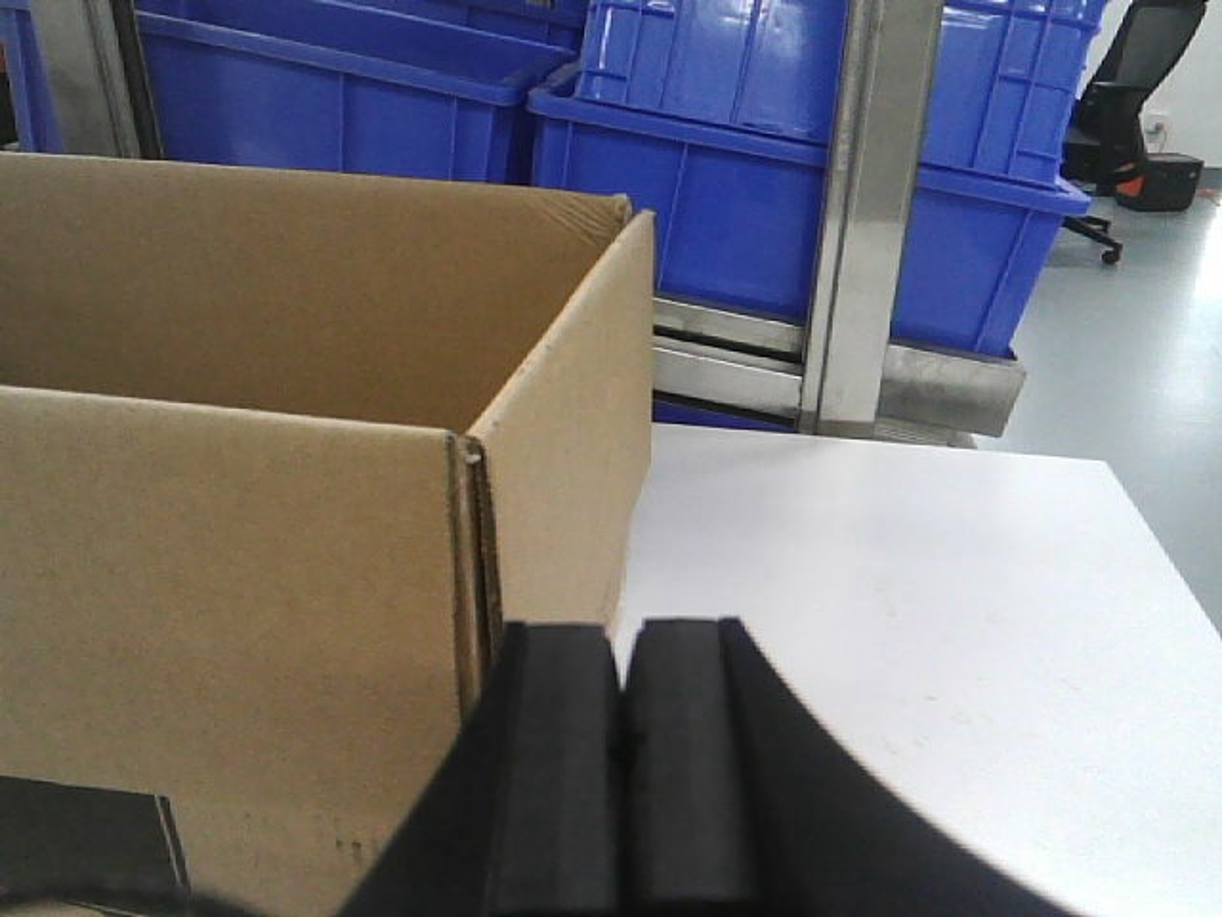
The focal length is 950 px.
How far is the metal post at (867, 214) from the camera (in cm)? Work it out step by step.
Actual span ~ 6.5 cm
Endpoints: (823, 208), (908, 220)
Span in pixels = sqrt((908 - 823)**2 + (220 - 208)**2) = 86 px
Distance = focal length * actual span / span in pixels = 950 * 6.5 / 86 = 71.8 cm
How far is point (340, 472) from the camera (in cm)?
24.0
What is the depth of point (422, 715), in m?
0.270
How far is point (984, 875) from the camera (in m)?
0.066
